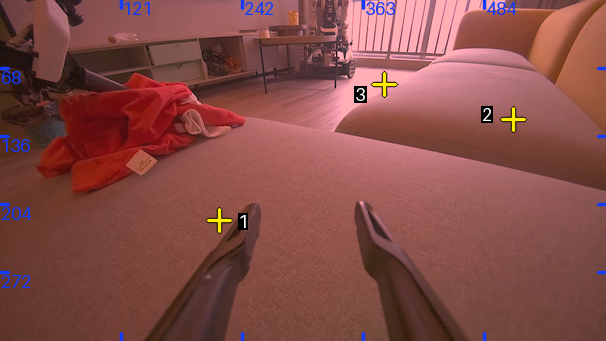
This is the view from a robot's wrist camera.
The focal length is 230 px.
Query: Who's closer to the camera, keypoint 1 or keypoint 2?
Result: Keypoint 1.
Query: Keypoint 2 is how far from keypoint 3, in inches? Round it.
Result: 94 inches.
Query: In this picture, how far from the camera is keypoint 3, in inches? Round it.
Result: 101 inches.
